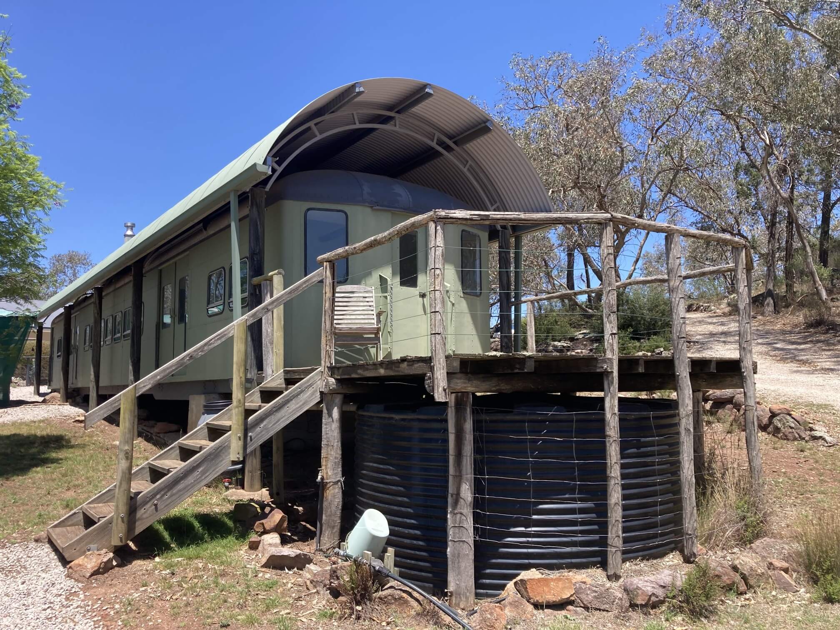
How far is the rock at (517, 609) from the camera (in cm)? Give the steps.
Edges: (512, 594), (522, 620)
True span ≈ 22.3 cm
Span in pixels = √((522 - 512)² + (620 - 594)²) = 28 px
Focal length ≈ 710 px
Depth = focal length · true span / span in pixels = 710 · 22.3 / 28 = 565.5 cm
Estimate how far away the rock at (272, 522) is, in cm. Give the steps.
Edges: (254, 525), (287, 525)
True span ≈ 36.4 cm
Span in pixels = 287 - 254 = 33 px
Depth = focal length · true span / span in pixels = 710 · 36.4 / 33 = 783.2 cm
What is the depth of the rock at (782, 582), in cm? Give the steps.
Edges: (769, 570), (798, 591)
True span ≈ 31.3 cm
Span in pixels = √((798 - 769)² + (591 - 570)²) = 36 px
Depth = focal length · true span / span in pixels = 710 · 31.3 / 36 = 617.3 cm
